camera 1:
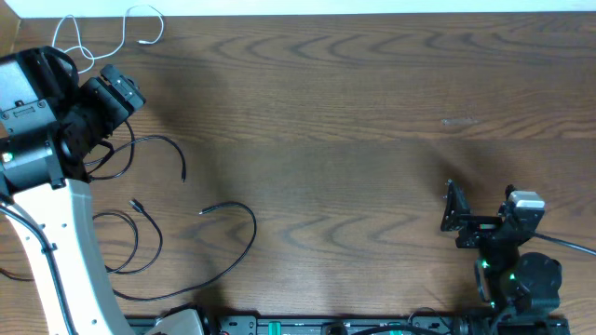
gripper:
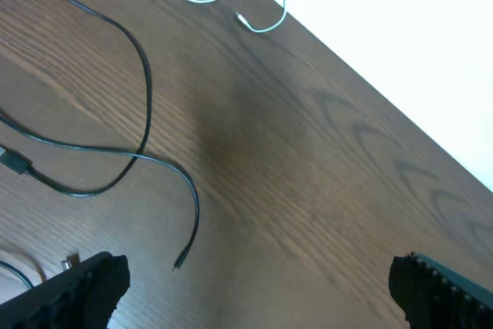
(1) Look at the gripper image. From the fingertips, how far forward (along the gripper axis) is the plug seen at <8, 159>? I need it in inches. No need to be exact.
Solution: 9 in
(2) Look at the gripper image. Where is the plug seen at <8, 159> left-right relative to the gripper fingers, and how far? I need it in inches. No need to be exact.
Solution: 11 in to the left
